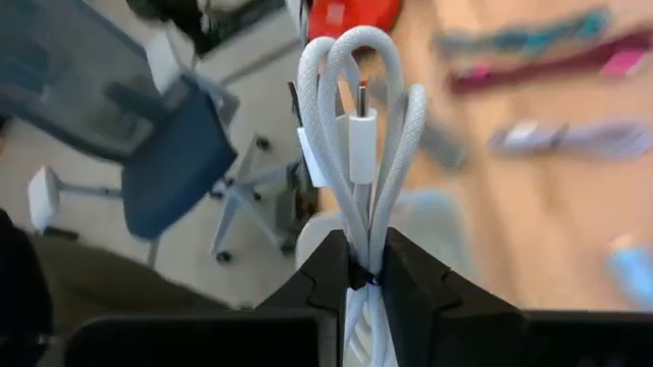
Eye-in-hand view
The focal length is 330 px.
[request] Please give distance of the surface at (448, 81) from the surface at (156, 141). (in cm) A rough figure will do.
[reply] 121cm
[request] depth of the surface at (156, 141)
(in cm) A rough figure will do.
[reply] 128cm
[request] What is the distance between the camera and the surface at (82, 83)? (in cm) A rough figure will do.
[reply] 111cm
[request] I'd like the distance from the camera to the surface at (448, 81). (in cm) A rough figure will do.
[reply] 37cm
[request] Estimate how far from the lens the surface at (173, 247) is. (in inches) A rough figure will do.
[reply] 73in
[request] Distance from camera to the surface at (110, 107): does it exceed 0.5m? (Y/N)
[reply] Y
